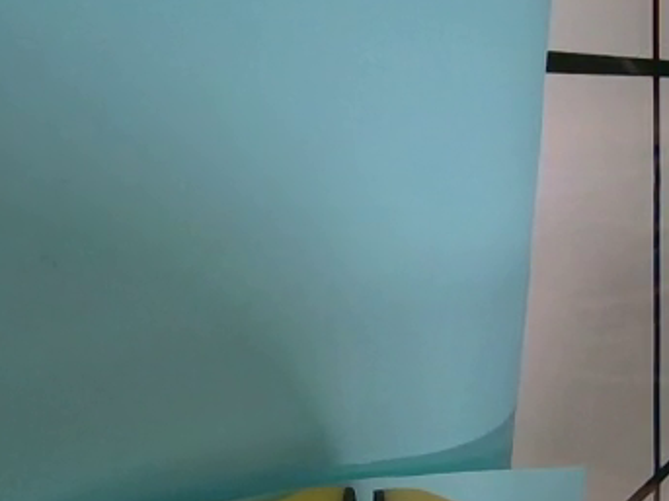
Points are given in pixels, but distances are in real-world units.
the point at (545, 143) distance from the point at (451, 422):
54 mm
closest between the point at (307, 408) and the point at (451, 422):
The point at (307, 408)
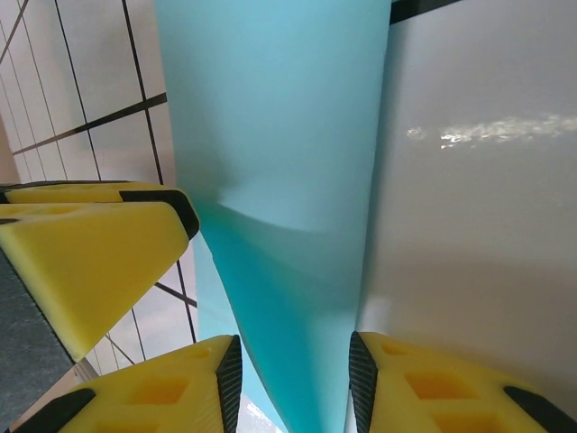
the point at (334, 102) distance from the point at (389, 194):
27 mm
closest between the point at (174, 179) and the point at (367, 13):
The point at (367, 13)
